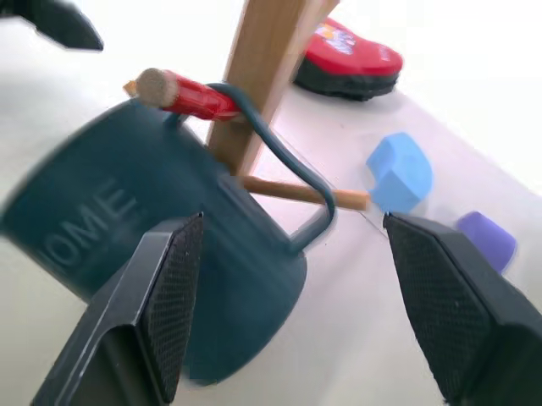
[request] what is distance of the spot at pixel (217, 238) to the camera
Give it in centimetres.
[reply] Around 13.5 centimetres.
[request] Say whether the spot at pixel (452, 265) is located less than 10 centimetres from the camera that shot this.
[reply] Yes.
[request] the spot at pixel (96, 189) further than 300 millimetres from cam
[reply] No.
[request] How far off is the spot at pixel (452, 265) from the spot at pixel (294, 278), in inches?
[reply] Roughly 3.6 inches.
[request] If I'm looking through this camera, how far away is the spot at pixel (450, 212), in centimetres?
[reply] Looks like 36.4 centimetres.
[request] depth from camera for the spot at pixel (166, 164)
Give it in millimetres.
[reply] Maybe 130 millimetres.
